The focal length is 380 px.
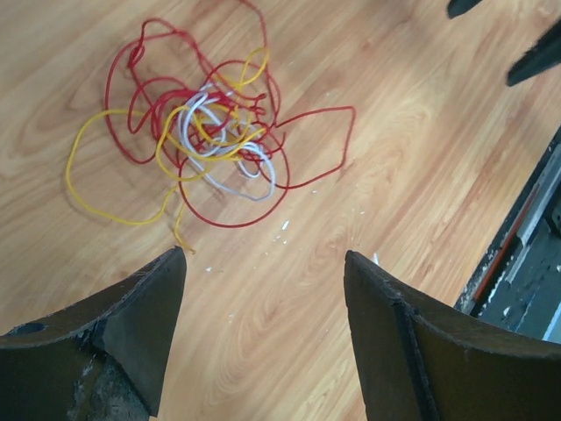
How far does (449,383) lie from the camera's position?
66mm

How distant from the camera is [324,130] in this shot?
12.54 inches

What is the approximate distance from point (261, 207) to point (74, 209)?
0.424 feet

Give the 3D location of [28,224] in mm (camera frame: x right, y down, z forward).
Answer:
(-150, 8, 217)

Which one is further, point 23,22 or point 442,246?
point 442,246

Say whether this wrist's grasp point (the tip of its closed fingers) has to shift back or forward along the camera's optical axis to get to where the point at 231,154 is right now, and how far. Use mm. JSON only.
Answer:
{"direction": "forward", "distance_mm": 120}

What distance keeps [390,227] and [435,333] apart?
0.291m

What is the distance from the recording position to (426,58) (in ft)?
1.232

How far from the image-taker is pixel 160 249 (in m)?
0.256

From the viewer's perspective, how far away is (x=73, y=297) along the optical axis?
9.05 inches

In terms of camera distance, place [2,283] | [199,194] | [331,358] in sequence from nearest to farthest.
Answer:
1. [2,283]
2. [199,194]
3. [331,358]

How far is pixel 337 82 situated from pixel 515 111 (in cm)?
25.9

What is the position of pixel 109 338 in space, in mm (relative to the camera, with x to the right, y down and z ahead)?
(-35, 26, 75)

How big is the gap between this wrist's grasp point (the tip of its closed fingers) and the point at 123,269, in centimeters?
13.7

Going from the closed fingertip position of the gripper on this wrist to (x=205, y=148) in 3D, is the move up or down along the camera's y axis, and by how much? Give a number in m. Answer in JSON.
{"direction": "up", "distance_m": 0.061}

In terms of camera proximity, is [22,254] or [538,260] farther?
[538,260]

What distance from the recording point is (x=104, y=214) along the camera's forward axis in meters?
0.238

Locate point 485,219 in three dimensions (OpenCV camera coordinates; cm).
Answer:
(22.6, 1.0, 42.7)

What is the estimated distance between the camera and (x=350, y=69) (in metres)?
0.330

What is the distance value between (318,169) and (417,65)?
155mm

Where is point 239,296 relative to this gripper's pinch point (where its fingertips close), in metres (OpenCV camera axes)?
(-0.024, 0.046, 0.136)

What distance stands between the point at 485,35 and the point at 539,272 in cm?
28.8

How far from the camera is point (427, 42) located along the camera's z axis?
14.76 inches

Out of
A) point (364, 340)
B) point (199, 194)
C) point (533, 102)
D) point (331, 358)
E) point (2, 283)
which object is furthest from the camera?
point (533, 102)

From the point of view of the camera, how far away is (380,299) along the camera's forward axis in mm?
102

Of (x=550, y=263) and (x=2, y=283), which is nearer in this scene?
(x=2, y=283)

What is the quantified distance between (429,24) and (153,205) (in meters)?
0.317
